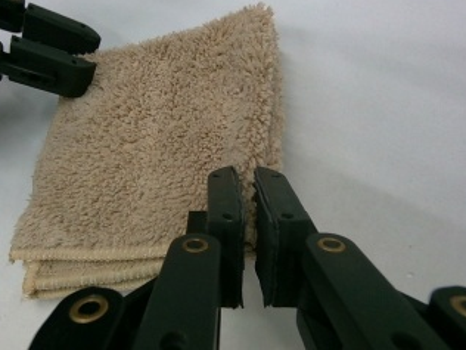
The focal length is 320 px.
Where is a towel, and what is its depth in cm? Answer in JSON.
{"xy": [155, 135], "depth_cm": 16.1}
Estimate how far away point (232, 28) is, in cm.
17.1
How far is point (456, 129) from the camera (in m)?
0.129
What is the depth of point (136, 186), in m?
0.144
